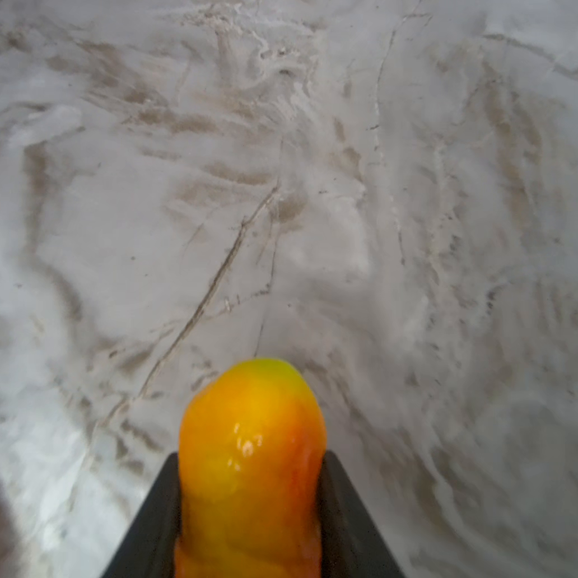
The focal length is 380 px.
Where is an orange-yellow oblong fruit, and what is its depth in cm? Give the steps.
Pixel: (254, 432)
Edges: (180, 476), (317, 481)
Span in pixels = √((317 - 180)² + (481 - 476)²) = 137 px
Real span ≈ 2.9 cm
Distance = focal length × real span / span in pixels = 380 × 2.9 / 137 = 8.0 cm
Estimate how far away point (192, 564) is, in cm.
7.6
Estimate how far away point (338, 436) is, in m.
0.135
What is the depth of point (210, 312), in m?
0.141
